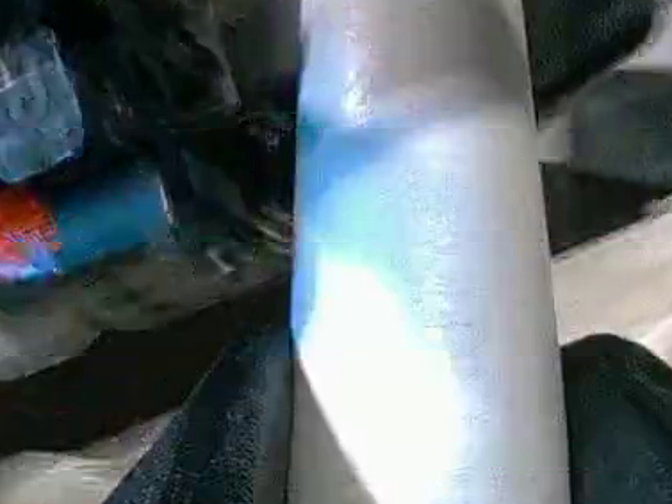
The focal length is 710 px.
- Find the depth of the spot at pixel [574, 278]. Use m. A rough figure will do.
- about 0.56 meters
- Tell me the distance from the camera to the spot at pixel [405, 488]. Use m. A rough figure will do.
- about 0.08 meters
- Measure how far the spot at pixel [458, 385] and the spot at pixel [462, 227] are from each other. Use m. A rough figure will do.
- about 0.02 meters
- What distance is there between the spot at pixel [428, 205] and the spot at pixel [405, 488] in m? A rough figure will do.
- about 0.04 meters
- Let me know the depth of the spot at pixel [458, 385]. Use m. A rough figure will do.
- about 0.08 meters
